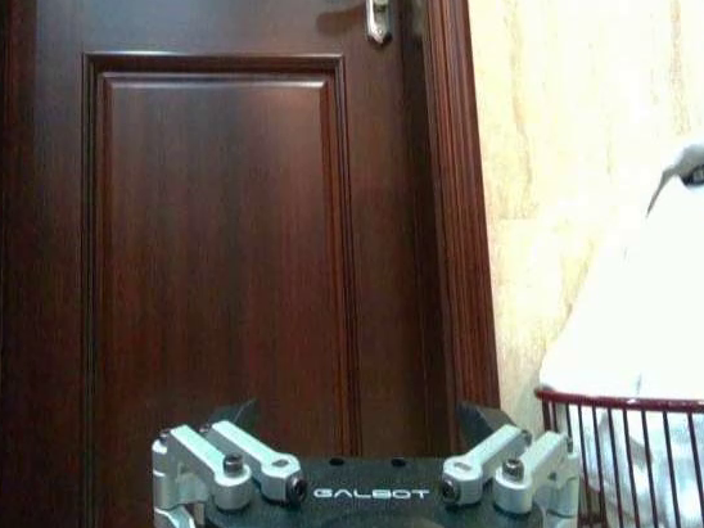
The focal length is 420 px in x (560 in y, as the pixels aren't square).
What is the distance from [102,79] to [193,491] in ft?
2.32

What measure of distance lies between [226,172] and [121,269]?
0.676ft

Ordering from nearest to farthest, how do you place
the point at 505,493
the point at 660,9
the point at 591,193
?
1. the point at 505,493
2. the point at 591,193
3. the point at 660,9

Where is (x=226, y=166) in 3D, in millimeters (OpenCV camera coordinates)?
(-214, -126, 708)

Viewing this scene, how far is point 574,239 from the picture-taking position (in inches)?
27.40

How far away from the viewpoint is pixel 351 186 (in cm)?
74.4

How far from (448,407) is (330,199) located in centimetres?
32.6

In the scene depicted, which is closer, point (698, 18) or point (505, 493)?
point (505, 493)

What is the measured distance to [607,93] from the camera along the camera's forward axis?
746 mm

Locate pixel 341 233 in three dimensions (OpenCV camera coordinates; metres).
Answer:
(-0.019, -0.041, 0.732)

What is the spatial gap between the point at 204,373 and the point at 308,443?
0.627 ft

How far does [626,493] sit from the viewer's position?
47.1cm

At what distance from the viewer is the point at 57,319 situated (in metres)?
0.63

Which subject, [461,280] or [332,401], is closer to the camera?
[461,280]

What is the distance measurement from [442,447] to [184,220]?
505 millimetres

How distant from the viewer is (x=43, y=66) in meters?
0.67

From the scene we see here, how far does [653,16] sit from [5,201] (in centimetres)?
113.6

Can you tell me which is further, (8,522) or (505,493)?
(8,522)

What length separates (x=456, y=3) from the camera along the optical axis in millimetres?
688

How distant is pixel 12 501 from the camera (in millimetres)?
589

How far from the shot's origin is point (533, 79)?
72.1cm

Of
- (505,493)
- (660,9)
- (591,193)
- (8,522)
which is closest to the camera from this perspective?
(505,493)

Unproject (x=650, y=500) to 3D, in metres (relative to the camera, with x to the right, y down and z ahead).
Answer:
(0.321, 0.191, 0.454)
